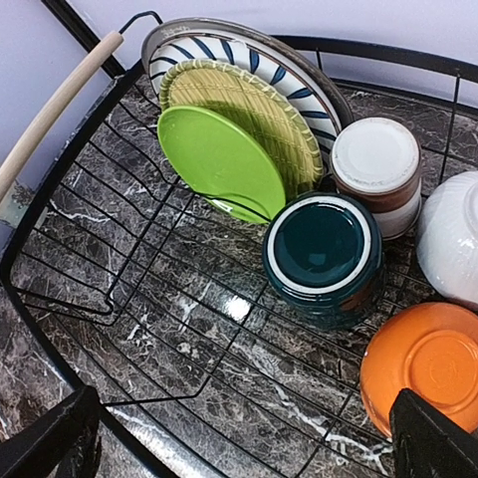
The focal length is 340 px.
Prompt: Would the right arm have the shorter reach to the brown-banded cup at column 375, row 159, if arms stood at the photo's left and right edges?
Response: Yes.

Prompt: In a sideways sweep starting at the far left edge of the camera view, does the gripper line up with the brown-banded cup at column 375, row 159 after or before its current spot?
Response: After.

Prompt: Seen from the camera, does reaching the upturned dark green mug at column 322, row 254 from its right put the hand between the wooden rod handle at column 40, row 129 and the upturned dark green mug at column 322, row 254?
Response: No.

